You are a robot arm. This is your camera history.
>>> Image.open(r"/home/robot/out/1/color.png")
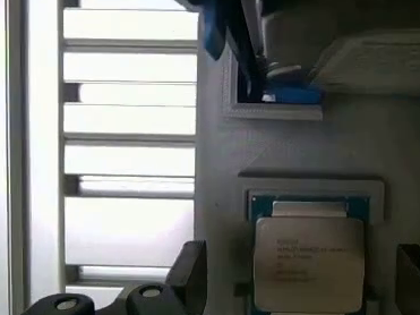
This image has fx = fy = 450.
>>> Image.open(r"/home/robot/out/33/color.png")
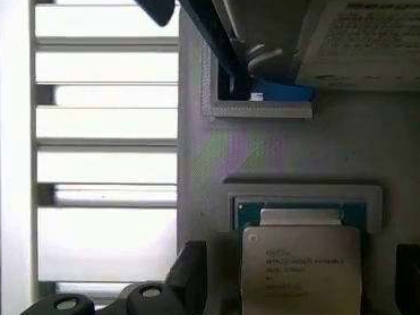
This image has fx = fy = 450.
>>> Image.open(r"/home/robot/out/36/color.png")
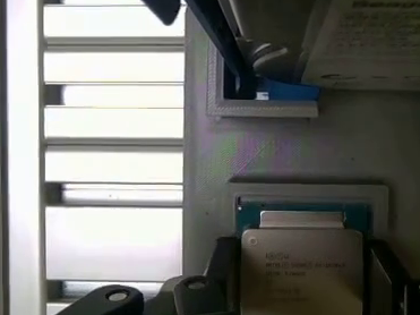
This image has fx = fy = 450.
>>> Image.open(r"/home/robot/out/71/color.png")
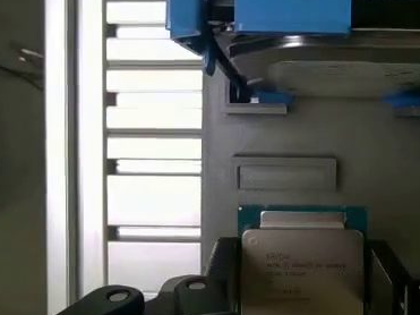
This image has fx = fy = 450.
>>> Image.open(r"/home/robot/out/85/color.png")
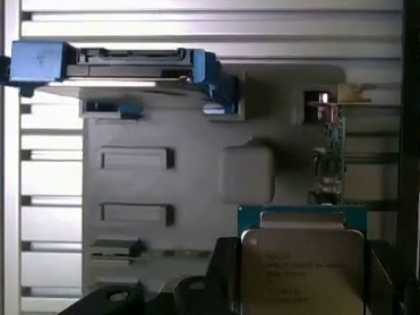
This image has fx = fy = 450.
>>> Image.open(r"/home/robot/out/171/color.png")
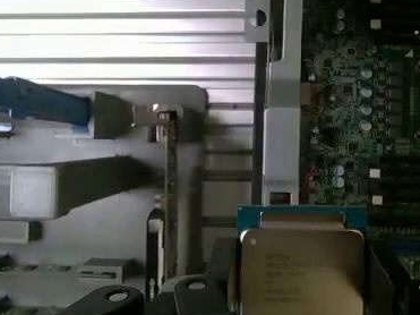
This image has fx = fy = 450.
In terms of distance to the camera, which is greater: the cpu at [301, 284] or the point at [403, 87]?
the point at [403, 87]
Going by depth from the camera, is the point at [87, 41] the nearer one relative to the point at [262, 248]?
no
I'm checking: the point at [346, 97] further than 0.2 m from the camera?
yes
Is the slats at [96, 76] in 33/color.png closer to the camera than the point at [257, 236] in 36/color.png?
no
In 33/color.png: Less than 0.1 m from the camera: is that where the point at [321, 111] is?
no
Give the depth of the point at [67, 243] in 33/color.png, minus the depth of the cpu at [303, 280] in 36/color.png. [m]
0.049 m
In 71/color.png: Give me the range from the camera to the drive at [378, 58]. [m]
0.115 m
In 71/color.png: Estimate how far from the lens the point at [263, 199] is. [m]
0.245 m
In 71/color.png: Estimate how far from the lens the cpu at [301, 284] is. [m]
0.137 m
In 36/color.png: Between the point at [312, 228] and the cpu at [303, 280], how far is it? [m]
0.017 m
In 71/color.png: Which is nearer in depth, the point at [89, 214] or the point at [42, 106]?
the point at [89, 214]
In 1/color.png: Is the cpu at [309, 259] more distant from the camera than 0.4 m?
no
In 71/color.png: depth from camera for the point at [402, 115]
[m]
0.238 m
